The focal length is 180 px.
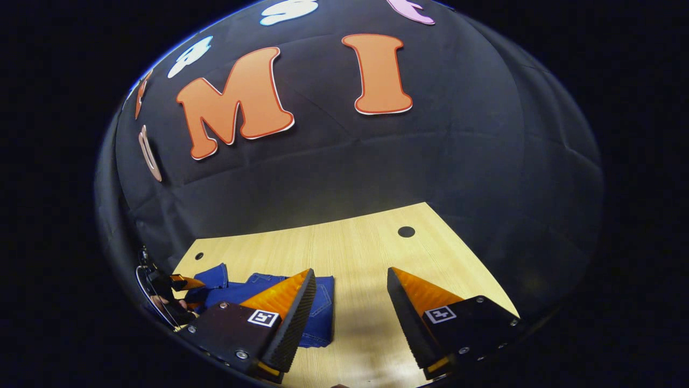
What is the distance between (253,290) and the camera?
34.6 centimetres

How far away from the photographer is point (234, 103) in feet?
1.049

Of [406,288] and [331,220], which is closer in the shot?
[406,288]

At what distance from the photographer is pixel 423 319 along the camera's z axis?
0.211 ft

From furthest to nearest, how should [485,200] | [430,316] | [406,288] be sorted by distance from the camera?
[485,200] > [406,288] > [430,316]

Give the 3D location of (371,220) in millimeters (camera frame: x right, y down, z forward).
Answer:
(95, 90, 611)

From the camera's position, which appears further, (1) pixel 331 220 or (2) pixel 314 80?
(1) pixel 331 220

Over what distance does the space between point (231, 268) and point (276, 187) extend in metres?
0.382

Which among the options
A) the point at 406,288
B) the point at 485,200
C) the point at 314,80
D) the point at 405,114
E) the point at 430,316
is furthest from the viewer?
the point at 485,200

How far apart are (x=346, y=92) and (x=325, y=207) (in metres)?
0.418

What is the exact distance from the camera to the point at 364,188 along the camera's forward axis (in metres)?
0.560

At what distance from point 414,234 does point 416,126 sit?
14.55 inches

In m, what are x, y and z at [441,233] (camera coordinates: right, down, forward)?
(0.303, 0.124, 0.477)

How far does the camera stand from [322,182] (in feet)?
1.731

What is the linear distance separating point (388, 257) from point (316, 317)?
266 millimetres

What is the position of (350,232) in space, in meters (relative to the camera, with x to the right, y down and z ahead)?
(0.016, 0.131, 0.575)

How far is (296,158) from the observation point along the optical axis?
0.462 meters

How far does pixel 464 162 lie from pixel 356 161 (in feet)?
1.314

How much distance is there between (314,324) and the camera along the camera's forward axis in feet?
0.827

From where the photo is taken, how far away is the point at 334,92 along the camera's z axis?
0.353 meters

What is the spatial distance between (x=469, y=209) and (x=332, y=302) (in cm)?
63.9

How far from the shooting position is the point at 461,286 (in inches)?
11.46

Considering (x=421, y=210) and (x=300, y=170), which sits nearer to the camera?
(x=300, y=170)
